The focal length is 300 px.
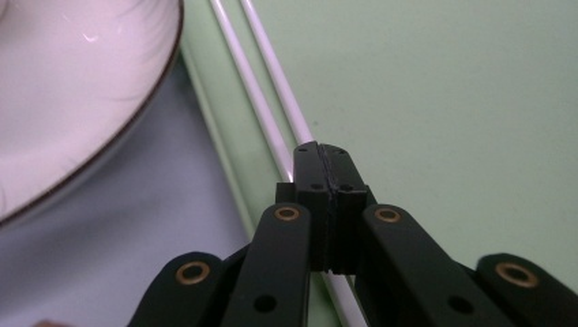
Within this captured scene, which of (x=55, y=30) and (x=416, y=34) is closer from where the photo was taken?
(x=55, y=30)

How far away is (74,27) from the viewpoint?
0.421 ft

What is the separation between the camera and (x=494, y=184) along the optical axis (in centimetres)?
13.6

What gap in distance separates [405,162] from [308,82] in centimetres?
5.9

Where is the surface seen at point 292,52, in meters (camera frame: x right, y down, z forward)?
(0.002, -0.056, 0.148)

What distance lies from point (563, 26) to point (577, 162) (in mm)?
100

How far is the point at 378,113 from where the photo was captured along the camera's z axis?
5.57 inches

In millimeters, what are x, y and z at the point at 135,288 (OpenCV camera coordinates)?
(-53, 44, 102)

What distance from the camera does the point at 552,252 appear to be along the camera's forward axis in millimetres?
128

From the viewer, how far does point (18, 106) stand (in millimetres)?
113

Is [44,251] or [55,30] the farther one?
[55,30]

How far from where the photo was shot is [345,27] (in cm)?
16.0

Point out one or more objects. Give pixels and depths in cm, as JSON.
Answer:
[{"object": "white plate", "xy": [67, 87], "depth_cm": 11.8}, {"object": "light green tray", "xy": [442, 102], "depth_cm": 15.0}]

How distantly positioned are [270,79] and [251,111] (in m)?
0.020

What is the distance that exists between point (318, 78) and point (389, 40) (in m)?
0.052

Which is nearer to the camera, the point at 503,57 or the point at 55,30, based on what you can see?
the point at 55,30

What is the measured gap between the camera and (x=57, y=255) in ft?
0.336

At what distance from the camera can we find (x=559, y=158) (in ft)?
0.489
